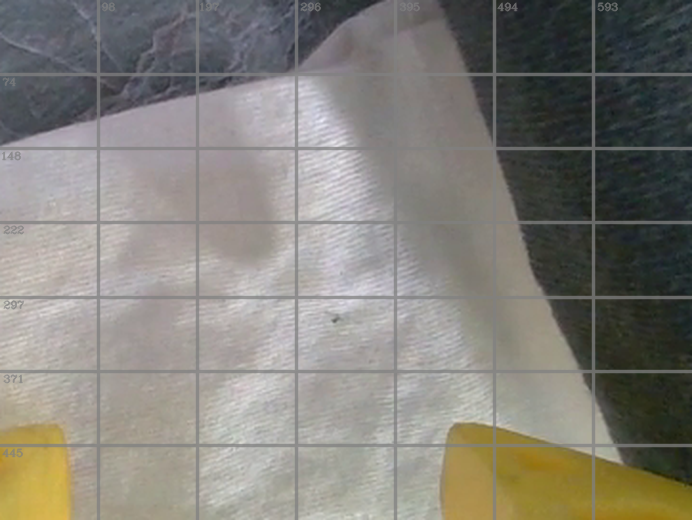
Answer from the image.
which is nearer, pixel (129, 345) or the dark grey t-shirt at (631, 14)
the dark grey t-shirt at (631, 14)
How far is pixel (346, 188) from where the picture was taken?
105 mm
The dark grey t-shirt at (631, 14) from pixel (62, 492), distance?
81 mm
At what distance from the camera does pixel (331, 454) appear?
111 mm
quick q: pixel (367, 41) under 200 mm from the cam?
yes
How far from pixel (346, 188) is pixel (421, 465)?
43 mm
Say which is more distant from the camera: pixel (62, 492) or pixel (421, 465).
pixel (421, 465)
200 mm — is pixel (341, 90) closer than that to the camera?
yes
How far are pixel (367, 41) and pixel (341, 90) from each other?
8 mm
